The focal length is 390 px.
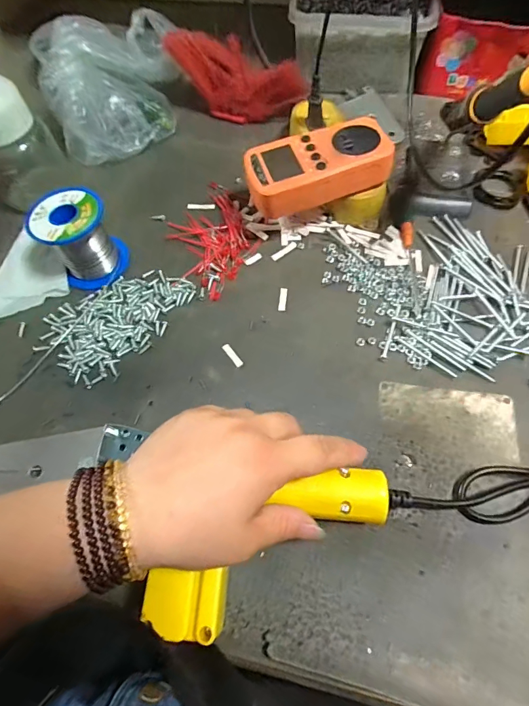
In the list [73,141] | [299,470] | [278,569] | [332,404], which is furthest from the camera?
[73,141]

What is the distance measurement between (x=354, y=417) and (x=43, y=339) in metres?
0.271

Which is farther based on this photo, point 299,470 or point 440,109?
point 440,109

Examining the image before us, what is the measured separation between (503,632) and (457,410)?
5.59 inches

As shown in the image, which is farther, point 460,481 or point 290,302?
point 290,302

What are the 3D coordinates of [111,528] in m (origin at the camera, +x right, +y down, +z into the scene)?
(-0.072, 0.082, 0.183)

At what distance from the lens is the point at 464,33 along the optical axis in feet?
1.415

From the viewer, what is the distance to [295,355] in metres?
0.336

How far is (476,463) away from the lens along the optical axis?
11.18 inches

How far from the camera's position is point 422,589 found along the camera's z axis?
0.839ft

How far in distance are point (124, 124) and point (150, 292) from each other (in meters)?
0.242

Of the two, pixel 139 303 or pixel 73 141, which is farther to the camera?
pixel 73 141

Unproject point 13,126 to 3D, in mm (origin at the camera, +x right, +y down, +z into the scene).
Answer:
(-235, -212, 362)

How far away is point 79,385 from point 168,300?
4.13 inches

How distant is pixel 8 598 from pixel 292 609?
0.534ft

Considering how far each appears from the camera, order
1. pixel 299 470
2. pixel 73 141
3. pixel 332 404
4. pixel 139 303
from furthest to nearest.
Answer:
pixel 73 141, pixel 139 303, pixel 332 404, pixel 299 470

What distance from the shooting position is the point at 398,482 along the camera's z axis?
10.97 inches

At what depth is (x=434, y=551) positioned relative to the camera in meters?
0.264

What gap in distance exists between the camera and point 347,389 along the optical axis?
32.1 centimetres

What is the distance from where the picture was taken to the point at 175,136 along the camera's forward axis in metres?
0.464

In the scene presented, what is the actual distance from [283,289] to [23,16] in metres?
0.782

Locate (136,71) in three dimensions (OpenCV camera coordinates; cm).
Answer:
(-15.5, -34.1, 47.0)

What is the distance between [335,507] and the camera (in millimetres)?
243
